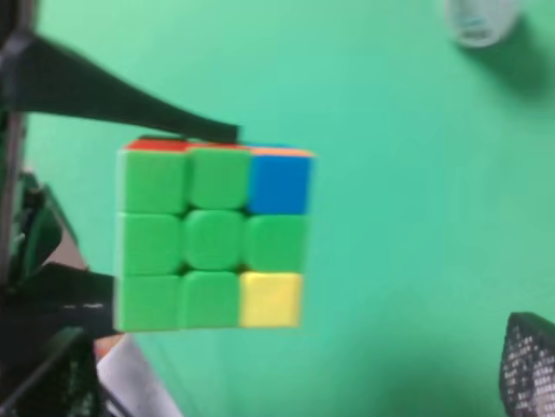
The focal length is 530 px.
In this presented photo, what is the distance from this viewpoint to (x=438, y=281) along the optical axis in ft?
1.204

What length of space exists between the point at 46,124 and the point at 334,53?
31.1cm

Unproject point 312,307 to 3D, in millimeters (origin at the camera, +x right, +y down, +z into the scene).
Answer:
(25, 75, 404)

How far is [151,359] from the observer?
0.460 meters

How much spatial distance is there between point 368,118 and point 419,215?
8.3cm

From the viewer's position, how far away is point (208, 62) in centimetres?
47.0

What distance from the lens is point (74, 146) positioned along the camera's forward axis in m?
0.526

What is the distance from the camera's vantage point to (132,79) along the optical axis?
0.507 metres

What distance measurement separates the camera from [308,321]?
404mm

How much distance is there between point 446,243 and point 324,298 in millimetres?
98

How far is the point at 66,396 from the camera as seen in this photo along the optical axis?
0.314ft

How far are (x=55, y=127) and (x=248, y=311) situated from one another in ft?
1.478

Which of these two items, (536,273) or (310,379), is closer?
(536,273)

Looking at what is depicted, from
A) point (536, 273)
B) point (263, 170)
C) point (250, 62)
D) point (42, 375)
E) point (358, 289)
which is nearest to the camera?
point (42, 375)

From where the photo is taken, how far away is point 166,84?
0.487m

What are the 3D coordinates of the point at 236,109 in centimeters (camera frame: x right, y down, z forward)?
(-3.7, -8.6, 45.2)

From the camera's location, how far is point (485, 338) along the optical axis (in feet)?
1.149

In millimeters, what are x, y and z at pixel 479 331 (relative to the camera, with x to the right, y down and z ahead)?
(132, 81, 352)

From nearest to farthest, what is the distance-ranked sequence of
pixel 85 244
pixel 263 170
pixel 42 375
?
pixel 42 375 < pixel 263 170 < pixel 85 244

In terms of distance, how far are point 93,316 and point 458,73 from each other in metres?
0.302

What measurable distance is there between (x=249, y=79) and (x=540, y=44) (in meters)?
0.221

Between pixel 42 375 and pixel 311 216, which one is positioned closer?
pixel 42 375

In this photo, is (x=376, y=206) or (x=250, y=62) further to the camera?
(x=250, y=62)
